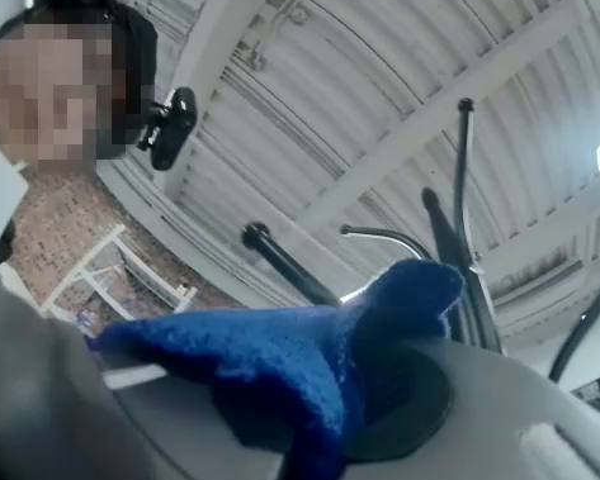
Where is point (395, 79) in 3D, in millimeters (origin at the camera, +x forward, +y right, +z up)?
(958, 619, 1134)

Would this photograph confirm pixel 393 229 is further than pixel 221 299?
No

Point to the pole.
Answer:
(449, 241)

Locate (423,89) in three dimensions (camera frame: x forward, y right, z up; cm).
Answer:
(92.1, 82.1, 106.6)

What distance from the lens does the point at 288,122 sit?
57.93 inches

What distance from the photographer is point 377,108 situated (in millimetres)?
1144

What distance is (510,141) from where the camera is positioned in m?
0.81

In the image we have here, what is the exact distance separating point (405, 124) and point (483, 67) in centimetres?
64.4

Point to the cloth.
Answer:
(292, 359)

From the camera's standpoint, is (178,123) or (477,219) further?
(477,219)

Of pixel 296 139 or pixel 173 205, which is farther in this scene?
pixel 173 205

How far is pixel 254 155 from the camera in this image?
1.80 meters

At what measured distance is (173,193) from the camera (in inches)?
95.18

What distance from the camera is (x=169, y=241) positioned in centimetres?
244.6

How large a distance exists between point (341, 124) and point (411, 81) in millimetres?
625

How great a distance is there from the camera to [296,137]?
60.63 inches

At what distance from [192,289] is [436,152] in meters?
2.53

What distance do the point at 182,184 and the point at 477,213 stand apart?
352.2 centimetres

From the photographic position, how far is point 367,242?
2.02 metres
